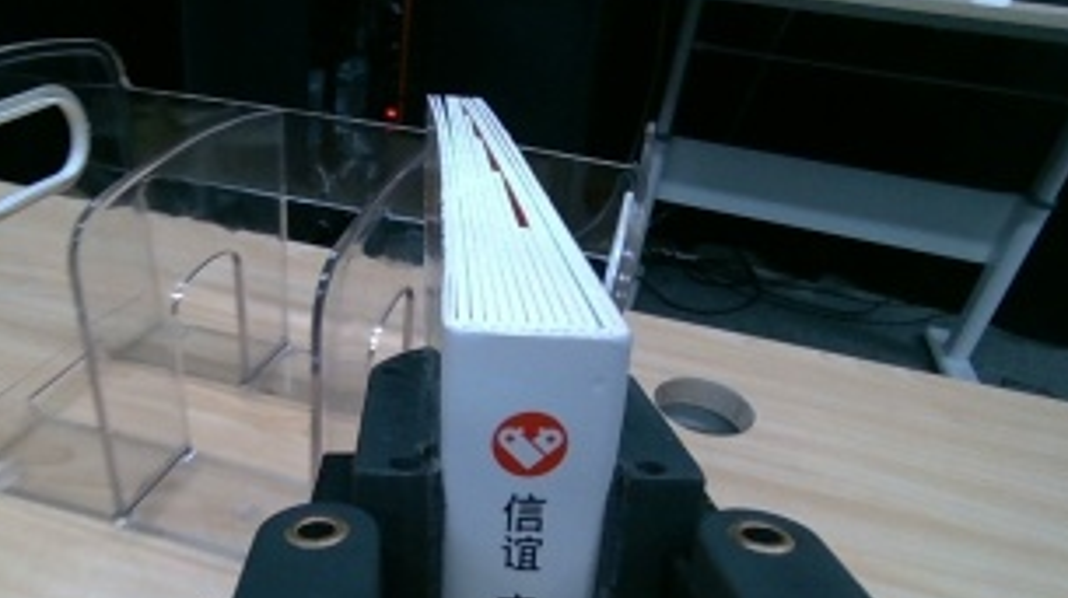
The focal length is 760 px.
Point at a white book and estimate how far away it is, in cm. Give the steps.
Position in the image: (534, 333)
Opposite edges: (444, 454), (616, 453)
Size in the image = sqrt((616 - 444)^2 + (454 - 453)^2) = 172 px
Physical size: about 1.7 cm
Depth = focal length * physical size / size in the image = 760 * 1.7 / 172 = 7.5 cm
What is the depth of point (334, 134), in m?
0.330
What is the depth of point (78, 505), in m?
0.300
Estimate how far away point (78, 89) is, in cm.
32.2
